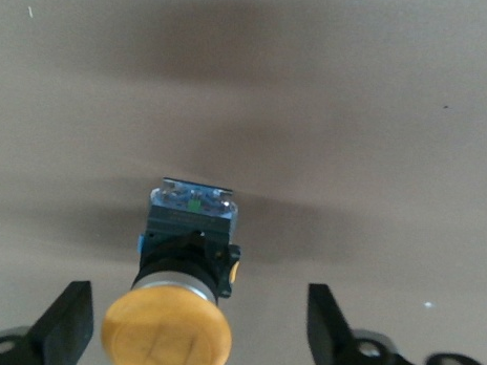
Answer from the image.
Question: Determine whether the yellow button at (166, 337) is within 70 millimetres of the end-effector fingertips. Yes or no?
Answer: yes

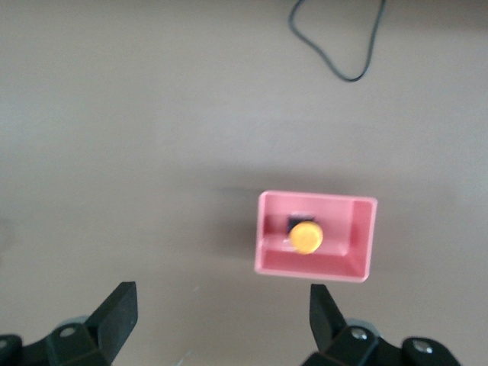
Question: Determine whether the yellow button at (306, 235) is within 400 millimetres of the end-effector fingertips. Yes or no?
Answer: yes

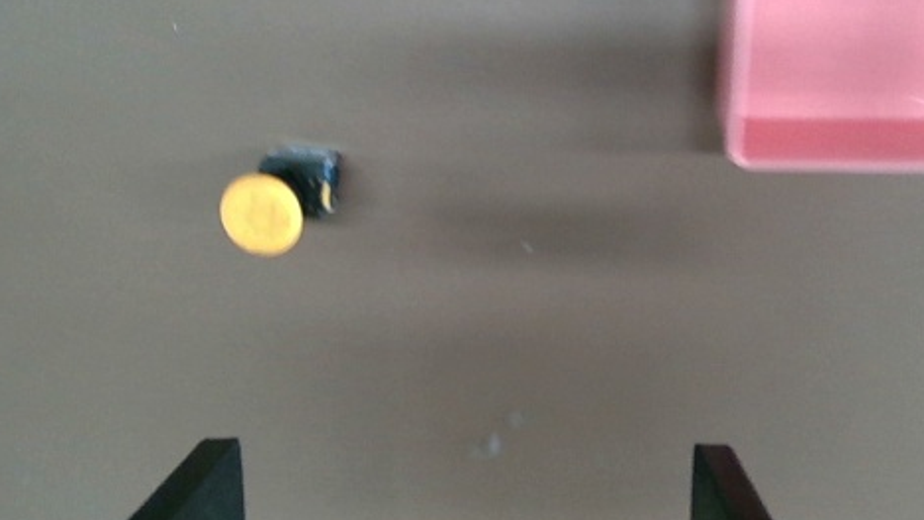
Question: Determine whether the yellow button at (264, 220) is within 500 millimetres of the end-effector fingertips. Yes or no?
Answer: yes

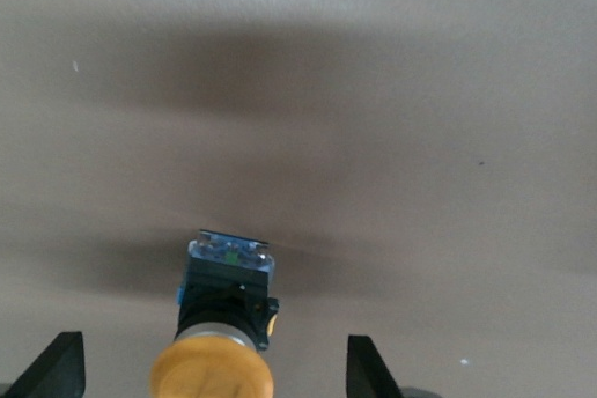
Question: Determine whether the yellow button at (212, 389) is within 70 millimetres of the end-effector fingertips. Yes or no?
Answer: yes

